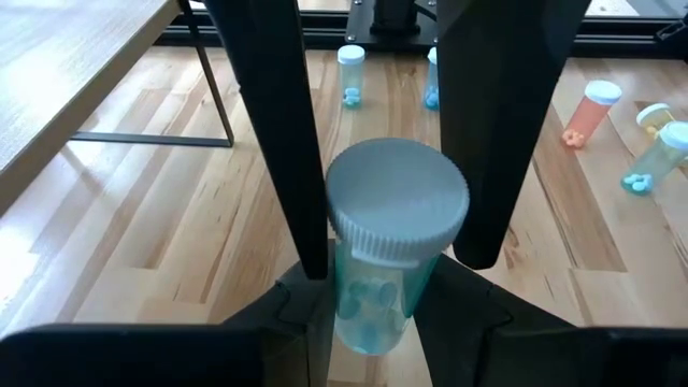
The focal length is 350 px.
viewer distance to the blue medicine bottle seen at 385,259: 6 centimeters
3D dist point 281,174 to point 439,245: 3 centimeters
distance from point 355,47 to the blue medicine bottle seen at 385,259: 33 centimeters
point 625,28 camera depth: 44 centimeters
point 159,252 depth from viewpoint: 28 centimeters
point 372,123 vs point 439,245 closest: Point 439,245
estimated 3D distance, point 625,28 to point 219,264: 56 centimeters
